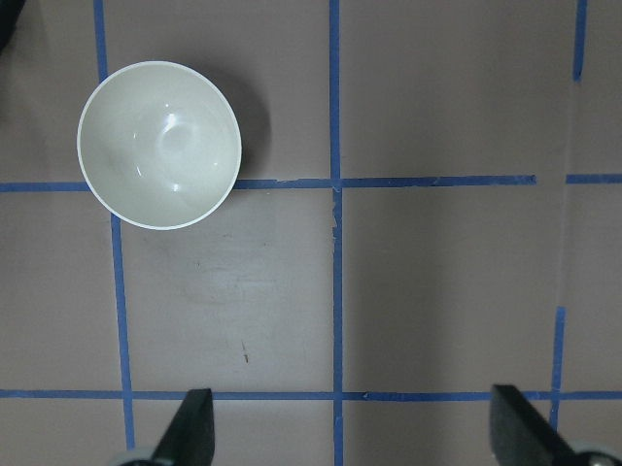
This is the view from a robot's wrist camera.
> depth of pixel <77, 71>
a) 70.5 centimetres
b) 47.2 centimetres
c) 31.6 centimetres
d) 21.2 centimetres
b) 47.2 centimetres
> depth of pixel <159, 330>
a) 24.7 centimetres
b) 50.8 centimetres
b) 50.8 centimetres
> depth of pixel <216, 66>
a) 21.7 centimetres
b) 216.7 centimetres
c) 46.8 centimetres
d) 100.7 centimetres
c) 46.8 centimetres
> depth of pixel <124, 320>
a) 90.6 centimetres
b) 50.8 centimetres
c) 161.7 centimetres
b) 50.8 centimetres
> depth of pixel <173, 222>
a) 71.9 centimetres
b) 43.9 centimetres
b) 43.9 centimetres
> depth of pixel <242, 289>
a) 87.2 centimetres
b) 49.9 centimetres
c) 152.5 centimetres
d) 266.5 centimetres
b) 49.9 centimetres
